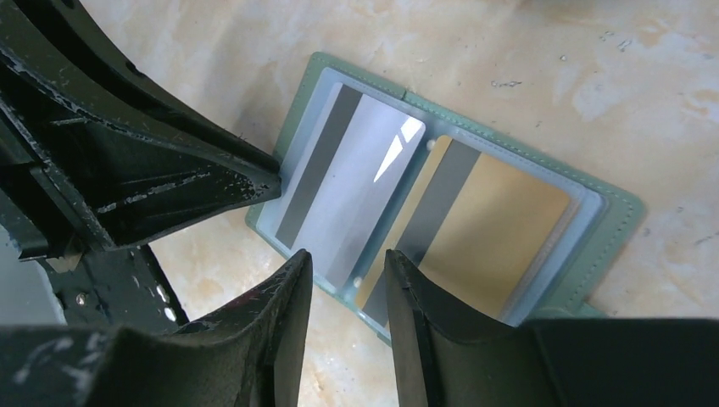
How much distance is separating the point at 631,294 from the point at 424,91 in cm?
11.3

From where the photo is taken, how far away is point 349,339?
7.20 inches

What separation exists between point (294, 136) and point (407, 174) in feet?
0.23

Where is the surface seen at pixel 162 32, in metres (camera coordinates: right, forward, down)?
(-0.140, 0.258, -0.123)

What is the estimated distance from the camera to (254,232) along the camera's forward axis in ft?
0.70

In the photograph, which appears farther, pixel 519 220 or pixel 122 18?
pixel 122 18

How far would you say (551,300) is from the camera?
138 millimetres

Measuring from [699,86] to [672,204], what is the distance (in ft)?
0.13

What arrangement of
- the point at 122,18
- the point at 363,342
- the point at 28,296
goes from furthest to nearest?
1. the point at 28,296
2. the point at 122,18
3. the point at 363,342

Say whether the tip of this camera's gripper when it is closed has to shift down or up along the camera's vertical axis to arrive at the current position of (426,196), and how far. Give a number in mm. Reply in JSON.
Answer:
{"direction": "up", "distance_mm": 25}

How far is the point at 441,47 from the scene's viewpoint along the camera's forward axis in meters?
0.16

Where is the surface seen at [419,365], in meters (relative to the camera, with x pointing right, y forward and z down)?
(0.013, 0.078, 0.034)

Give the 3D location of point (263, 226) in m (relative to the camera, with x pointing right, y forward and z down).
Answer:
(-0.055, 0.208, 0.012)

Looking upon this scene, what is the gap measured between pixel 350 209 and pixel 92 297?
0.796 ft

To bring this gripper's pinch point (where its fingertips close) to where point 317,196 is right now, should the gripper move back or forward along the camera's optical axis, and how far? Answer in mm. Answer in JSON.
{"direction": "forward", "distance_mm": 33}

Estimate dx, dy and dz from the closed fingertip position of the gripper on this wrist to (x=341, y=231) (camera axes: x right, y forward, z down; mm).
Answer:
(-5, 29, -8)

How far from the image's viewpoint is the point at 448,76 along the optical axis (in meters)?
0.16

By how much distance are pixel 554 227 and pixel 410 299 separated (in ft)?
0.25

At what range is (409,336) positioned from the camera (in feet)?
0.29

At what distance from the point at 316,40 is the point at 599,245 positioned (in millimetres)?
162

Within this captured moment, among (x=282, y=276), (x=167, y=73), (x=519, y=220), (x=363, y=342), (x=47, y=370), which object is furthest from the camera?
(x=167, y=73)

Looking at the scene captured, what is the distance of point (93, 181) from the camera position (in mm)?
150

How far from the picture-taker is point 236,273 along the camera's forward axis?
0.22 m

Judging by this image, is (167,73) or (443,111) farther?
(167,73)

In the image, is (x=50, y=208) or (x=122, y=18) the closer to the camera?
(x=50, y=208)

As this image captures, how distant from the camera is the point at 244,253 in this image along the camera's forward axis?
218 millimetres

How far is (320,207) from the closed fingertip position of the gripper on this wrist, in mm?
43
